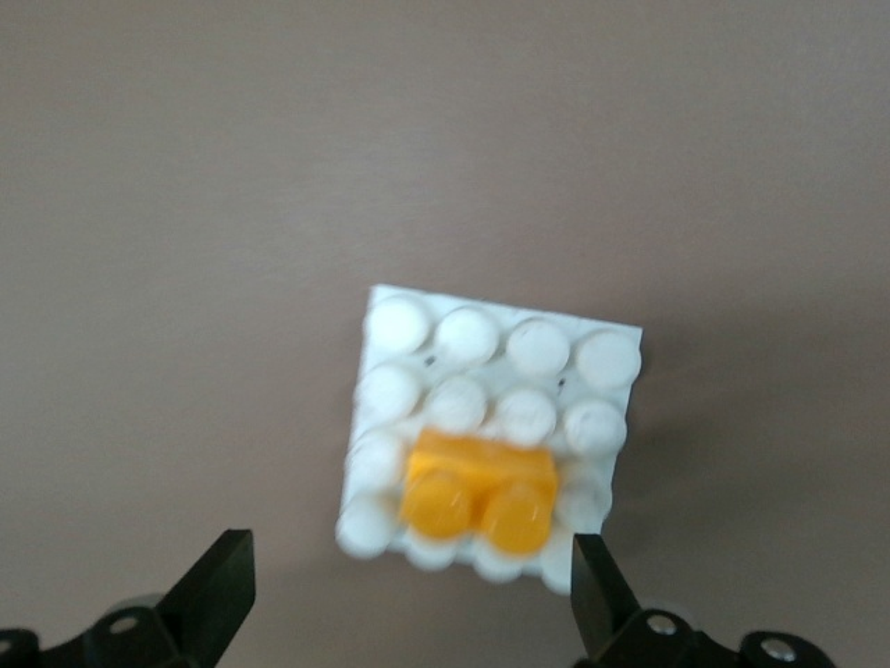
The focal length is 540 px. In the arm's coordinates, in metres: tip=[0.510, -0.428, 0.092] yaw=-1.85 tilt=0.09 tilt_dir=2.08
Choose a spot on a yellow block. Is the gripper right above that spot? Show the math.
Yellow block: pixel (467, 483)
Where the gripper would land: (431, 478)
Offset right in the image ≈ 0.014 m
Offset up in the image ≈ -0.004 m
Image right, in the arm's axes = (cos(yaw), sin(yaw)) = (cos(-1.85), sin(-1.85)) = (-0.276, -0.961)
Image up, in the arm's axes = (-sin(yaw), cos(yaw)) = (0.961, -0.276)
Move = offset right × image right + offset up × image up = 0.014 × (-0.276, -0.961) + (-0.004) × (0.961, -0.276) = (-0.008, -0.012) m
New position = tip + move = (0.510, -0.428) + (-0.008, -0.012) = (0.502, -0.440) m
Length of the move = √((-0.008)² + (-0.012)²) = 0.014 m
Lined up (within 0.02 m)? 0.014 < 0.02, so yes
